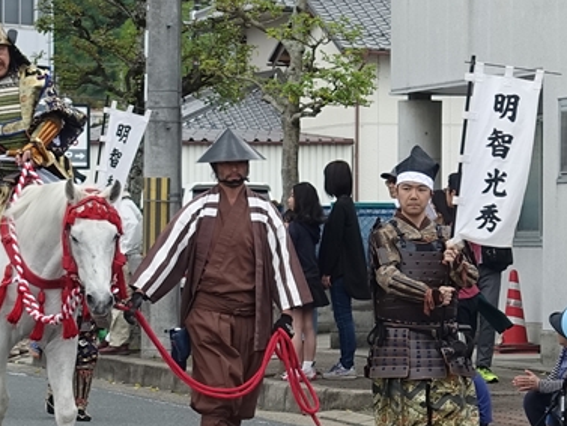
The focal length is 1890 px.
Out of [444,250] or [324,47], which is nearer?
[444,250]

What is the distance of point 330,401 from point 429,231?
5976mm

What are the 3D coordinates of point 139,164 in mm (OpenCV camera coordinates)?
(-2345, -782, 30597)

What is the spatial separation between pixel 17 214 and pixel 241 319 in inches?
60.4

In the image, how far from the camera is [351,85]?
23855 millimetres

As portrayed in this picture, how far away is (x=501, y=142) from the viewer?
38.4 ft

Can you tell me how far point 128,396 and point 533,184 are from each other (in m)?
6.61

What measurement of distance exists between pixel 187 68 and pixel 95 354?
1527cm

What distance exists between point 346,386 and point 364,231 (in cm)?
835

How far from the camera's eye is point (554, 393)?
12339 mm

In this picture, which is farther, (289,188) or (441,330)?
(289,188)

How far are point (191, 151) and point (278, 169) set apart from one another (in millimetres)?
2656

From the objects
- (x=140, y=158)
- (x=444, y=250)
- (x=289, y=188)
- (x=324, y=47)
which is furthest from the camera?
(x=324, y=47)

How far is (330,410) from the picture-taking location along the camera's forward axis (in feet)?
53.8

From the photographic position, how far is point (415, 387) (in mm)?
10539

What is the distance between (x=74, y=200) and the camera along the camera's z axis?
10.6 metres

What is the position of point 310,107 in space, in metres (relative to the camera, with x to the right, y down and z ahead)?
(0.35, -1.37, 24.62)

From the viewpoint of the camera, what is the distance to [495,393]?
16919mm

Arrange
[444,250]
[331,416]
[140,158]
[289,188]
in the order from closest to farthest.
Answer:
1. [444,250]
2. [331,416]
3. [289,188]
4. [140,158]

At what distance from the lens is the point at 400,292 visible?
10.5 metres

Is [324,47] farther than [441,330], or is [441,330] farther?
[324,47]

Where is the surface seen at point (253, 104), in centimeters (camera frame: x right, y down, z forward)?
(-79, -283, 4927)

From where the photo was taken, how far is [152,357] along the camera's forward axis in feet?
68.5
